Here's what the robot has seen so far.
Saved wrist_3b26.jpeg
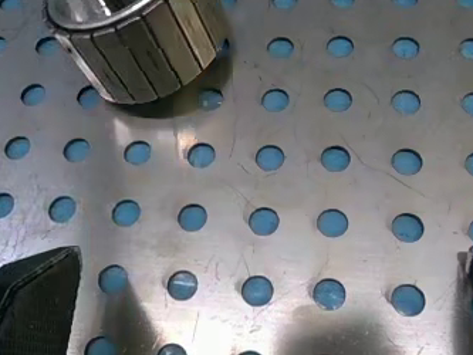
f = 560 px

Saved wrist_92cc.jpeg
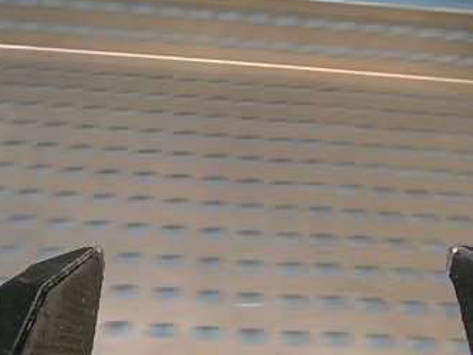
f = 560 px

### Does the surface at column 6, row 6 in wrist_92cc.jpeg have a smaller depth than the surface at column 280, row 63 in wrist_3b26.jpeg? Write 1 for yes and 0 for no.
0

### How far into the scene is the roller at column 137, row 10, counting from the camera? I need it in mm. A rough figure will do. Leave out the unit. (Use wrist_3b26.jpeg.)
116

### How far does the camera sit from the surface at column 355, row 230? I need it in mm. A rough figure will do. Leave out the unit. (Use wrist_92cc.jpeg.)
232

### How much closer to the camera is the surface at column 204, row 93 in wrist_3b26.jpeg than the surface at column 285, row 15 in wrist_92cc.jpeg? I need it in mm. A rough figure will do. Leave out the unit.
170

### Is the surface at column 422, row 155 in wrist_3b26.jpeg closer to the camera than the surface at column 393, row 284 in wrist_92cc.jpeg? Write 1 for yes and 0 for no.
1

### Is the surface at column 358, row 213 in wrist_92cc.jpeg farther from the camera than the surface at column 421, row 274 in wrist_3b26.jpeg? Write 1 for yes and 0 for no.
1

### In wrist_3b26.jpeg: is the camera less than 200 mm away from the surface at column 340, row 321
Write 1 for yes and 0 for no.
1

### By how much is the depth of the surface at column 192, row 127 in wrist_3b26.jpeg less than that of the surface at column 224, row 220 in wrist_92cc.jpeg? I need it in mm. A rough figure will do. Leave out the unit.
96

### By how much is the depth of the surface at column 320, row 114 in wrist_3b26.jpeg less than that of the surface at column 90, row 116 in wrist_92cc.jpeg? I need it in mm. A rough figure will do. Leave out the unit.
139

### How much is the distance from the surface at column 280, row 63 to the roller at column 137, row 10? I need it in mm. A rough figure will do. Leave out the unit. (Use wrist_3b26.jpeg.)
39

